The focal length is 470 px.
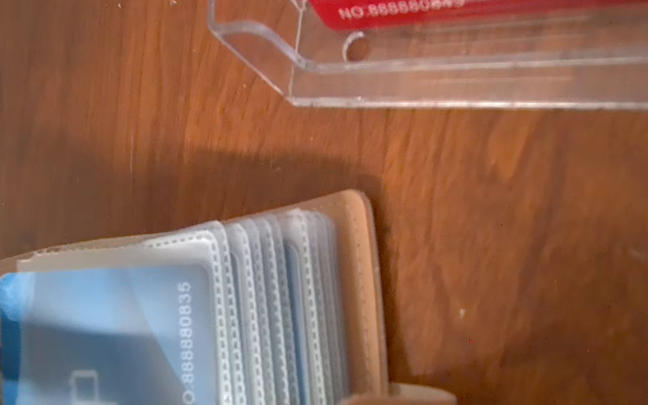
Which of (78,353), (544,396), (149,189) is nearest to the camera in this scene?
(544,396)

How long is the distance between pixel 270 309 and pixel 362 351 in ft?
0.077

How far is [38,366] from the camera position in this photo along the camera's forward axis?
10.9 cm

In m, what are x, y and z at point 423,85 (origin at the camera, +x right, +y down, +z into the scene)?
(0.020, -0.022, 0.104)

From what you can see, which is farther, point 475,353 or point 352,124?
point 352,124

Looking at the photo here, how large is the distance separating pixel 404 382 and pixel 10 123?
0.197 meters

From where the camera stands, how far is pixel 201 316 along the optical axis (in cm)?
9.2

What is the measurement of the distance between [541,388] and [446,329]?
0.020 meters

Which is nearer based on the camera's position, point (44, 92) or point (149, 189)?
point (149, 189)

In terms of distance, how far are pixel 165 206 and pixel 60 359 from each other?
2.06 inches

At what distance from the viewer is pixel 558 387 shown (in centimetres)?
8.4

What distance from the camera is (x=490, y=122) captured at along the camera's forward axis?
0.315ft

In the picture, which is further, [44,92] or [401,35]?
[44,92]

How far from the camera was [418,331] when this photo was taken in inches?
3.86

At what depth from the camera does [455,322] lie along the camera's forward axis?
0.310ft

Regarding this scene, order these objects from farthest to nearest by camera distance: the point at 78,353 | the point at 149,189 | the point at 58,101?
the point at 58,101 > the point at 149,189 > the point at 78,353

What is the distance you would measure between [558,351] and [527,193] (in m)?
0.028

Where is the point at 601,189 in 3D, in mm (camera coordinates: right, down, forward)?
(48, -1, 85)

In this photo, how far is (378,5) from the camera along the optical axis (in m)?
0.103

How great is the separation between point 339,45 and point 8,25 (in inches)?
6.80

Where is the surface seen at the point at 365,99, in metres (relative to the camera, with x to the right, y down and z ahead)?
(0.009, -0.021, 0.110)

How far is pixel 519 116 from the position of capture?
0.307ft

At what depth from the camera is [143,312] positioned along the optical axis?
98mm
